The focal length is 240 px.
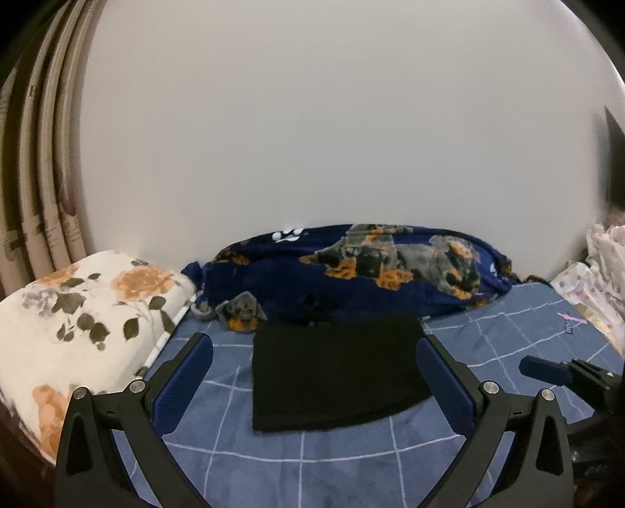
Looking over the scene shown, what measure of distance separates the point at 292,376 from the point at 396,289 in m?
0.254

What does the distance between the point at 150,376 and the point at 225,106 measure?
620 mm

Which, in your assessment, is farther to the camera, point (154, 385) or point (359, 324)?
point (359, 324)

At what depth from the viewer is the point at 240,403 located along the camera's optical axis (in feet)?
1.021

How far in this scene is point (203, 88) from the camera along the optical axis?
1.450 feet

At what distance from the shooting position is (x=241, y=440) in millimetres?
250

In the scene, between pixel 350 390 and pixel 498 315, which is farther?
pixel 498 315

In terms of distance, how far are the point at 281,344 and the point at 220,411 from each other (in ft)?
0.534

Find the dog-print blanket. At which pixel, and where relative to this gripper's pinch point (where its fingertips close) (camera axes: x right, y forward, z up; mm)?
[352, 270], offset (78, 347, 24)

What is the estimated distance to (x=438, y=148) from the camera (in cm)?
50.7

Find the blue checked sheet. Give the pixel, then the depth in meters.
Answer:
(313, 461), 0.228 meters

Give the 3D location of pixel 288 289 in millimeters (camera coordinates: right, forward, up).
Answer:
(-48, 463, -49)

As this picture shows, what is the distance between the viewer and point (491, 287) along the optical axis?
1.616 ft

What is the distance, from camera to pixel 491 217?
0.574 meters

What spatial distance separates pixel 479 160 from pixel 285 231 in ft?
1.908

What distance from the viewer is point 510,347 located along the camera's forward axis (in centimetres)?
35.3

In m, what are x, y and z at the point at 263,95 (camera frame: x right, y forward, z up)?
(-0.119, 0.463, 0.406)

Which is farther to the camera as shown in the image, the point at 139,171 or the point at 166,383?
the point at 139,171

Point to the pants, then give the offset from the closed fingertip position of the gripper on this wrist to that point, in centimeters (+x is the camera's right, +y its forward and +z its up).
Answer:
(336, 371), offset (3.7, 22.6, -13.6)

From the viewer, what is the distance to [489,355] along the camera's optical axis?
352mm
